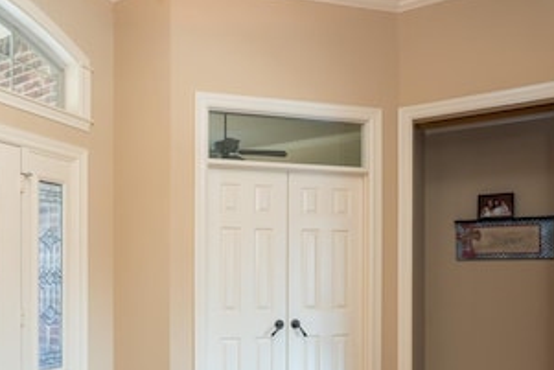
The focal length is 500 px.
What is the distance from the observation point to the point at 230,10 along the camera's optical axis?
383 centimetres

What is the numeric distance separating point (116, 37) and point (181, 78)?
71 cm

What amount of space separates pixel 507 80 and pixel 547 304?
2173mm

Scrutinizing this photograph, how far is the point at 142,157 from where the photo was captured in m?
3.65

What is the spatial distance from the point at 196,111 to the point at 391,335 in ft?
7.27

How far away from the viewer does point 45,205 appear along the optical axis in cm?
321

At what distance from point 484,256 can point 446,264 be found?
1.15ft

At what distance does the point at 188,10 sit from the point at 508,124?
3.16m

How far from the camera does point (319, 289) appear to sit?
12.5 ft

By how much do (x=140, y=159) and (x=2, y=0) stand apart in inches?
49.6

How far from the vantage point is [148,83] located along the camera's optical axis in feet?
12.2

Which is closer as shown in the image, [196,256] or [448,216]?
[196,256]

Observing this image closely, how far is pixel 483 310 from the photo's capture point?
16.2 feet

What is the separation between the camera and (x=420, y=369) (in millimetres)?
4756

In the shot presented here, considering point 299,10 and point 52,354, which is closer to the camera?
point 52,354

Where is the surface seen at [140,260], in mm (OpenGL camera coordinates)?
(-996, -555, -3535)

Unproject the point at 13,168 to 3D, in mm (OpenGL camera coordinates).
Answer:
(-1611, 93, -2982)

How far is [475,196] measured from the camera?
5120 millimetres

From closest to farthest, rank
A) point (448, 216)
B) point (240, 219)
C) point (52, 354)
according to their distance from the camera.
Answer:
point (52, 354), point (240, 219), point (448, 216)

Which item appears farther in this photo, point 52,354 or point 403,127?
point 403,127

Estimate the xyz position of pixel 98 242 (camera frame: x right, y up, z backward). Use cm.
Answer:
(-131, -42, -355)

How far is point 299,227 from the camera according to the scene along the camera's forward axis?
3.83 meters

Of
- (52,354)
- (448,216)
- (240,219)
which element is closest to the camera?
(52,354)
